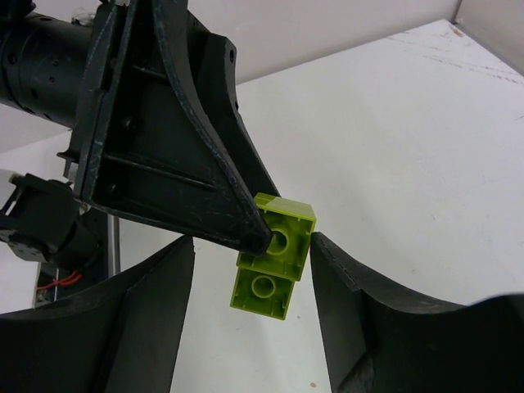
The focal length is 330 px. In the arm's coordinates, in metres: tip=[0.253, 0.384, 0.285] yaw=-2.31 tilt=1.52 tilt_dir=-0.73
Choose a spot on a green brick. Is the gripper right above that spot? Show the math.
Green brick: at (260, 294)
Going straight down, the gripper lands at: (252, 240)
Gap right in the image: about -0.002 m
Gap up in the image: about -0.011 m
Image right, in the arm's axes = (cos(yaw), sin(yaw)) = (cos(-2.31), sin(-2.31)) = (-0.674, -0.739)
Image up, in the arm's axes = (-sin(yaw), cos(yaw)) = (0.739, -0.674)
Move = gap right * image right + gap up * image up = -0.002 * (-0.674, -0.739) + (-0.011) * (0.739, -0.674) = (-0.007, 0.009) m
Target = tip + move = (0.253, 0.384) + (-0.007, 0.009) = (0.246, 0.393) m
Distance to move = sqrt((-0.007)^2 + 0.009^2) = 0.011 m
Lined up (within 0.02 m)? 0.011 < 0.02, so yes
